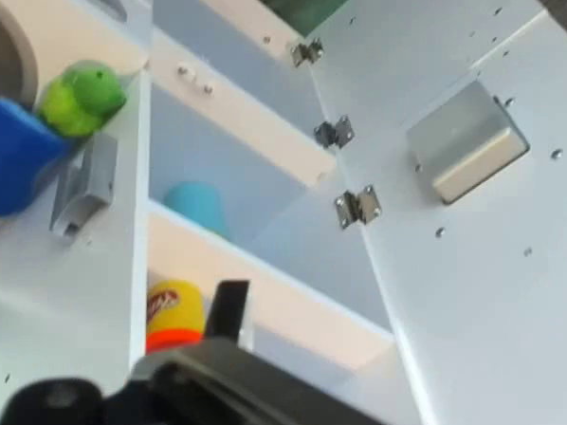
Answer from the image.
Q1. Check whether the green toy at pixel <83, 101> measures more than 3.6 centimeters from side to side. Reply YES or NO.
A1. YES.

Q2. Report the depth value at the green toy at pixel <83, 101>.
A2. The green toy at pixel <83, 101> sits about 51.0 centimeters away.

